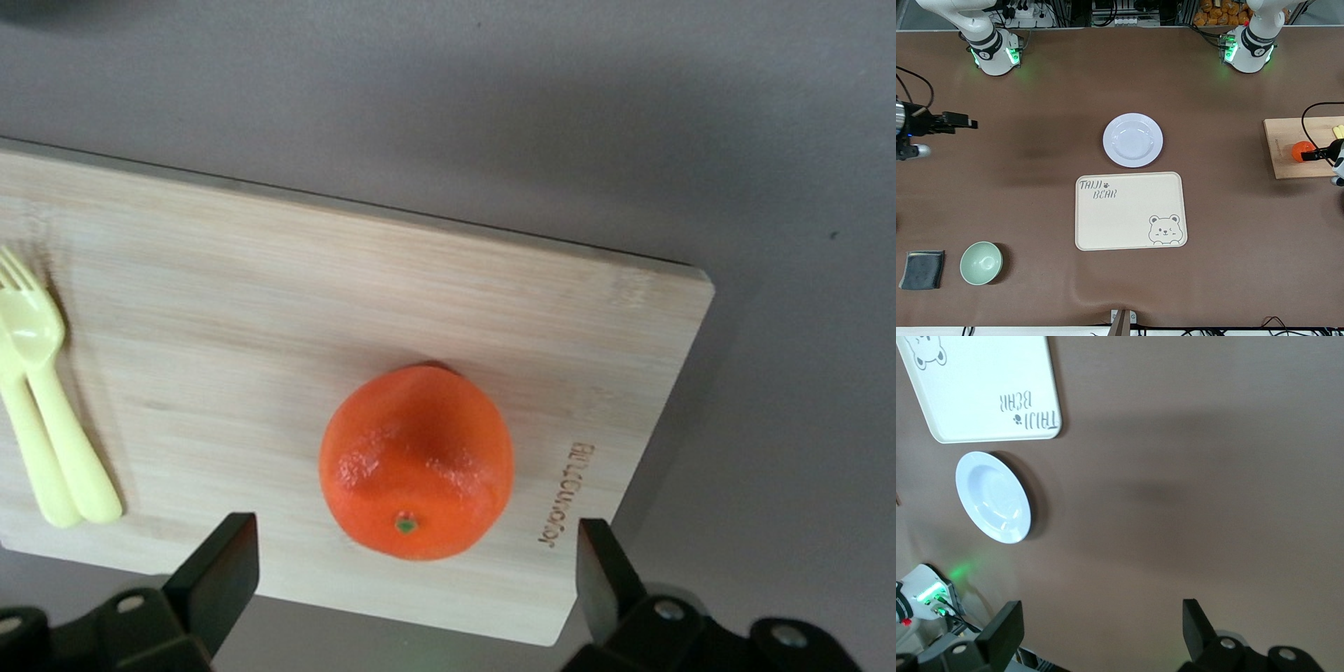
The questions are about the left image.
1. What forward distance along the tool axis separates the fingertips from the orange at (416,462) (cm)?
2.3
